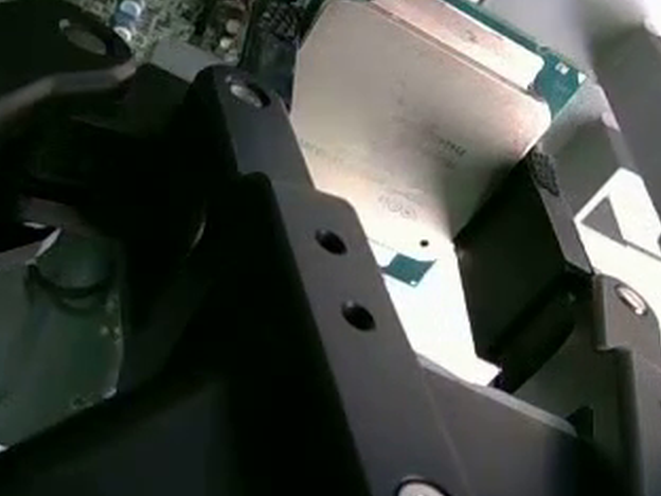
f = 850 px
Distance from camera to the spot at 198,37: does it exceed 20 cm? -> yes
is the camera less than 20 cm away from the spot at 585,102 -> no
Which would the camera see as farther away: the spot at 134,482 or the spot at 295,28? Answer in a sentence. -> Seen from the camera, of the spot at 134,482 and the spot at 295,28 the further one is the spot at 295,28.
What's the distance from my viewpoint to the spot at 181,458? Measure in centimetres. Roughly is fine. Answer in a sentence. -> Looking through the camera, the spot at 181,458 is about 7 cm away.
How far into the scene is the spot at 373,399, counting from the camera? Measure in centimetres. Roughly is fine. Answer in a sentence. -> The camera is separated from the spot at 373,399 by 7 cm.
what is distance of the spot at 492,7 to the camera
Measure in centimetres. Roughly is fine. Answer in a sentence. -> The camera sees the spot at 492,7 at a depth of 36 cm.
